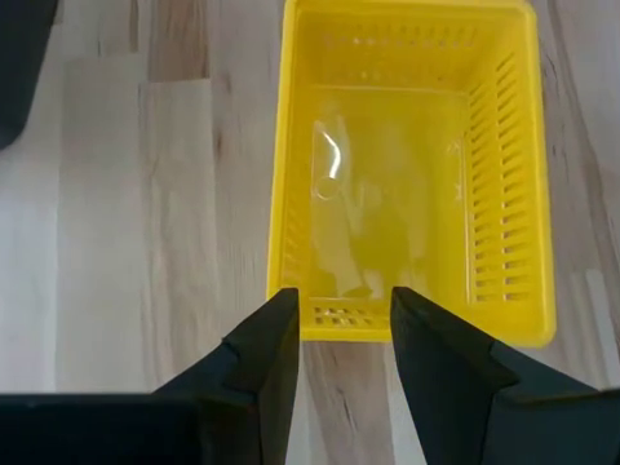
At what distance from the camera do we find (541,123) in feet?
0.590

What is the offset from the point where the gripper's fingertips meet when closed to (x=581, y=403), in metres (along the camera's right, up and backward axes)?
(0.018, 0.002, 0.067)

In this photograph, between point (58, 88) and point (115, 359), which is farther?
point (58, 88)

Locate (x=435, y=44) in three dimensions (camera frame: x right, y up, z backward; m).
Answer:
(0.067, 0.100, -0.222)

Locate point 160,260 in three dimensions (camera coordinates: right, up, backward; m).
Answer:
(-0.084, -0.016, -0.234)

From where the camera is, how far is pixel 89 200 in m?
0.240

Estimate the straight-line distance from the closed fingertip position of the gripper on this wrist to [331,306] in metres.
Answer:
0.118

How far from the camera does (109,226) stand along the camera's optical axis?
237 mm

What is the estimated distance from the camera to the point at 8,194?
24.0cm

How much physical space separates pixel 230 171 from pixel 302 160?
49 millimetres

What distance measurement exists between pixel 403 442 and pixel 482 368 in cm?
18.1

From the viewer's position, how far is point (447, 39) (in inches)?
8.58

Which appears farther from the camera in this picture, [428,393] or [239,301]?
[239,301]

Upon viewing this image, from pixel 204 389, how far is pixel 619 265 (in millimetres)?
267

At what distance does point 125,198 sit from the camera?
0.241 meters

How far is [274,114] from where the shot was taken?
0.252m

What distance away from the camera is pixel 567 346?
0.231m

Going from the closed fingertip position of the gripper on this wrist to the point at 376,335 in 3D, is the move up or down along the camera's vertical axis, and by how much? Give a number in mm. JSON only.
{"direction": "down", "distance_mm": 21}

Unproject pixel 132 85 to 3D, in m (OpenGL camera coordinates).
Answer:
(-0.108, 0.089, -0.253)

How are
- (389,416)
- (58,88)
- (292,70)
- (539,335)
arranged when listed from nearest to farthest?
(539,335) → (292,70) → (389,416) → (58,88)

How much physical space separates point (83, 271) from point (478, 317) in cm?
21.3

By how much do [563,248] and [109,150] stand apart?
0.893 feet

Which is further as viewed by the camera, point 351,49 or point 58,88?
point 58,88

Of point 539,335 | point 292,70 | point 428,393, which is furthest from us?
point 292,70

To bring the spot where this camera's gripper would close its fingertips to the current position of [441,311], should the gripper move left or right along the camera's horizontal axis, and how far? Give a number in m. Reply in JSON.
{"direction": "right", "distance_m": 0.018}

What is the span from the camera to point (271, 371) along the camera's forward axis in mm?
64

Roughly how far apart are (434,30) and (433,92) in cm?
4.5
